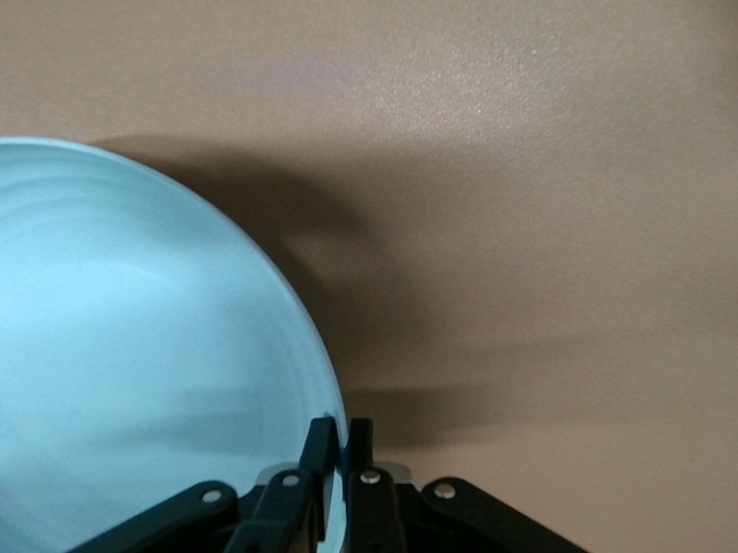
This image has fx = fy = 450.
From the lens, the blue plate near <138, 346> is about 17.2cm away.
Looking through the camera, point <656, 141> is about 14.7cm away.
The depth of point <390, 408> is 17.9cm.
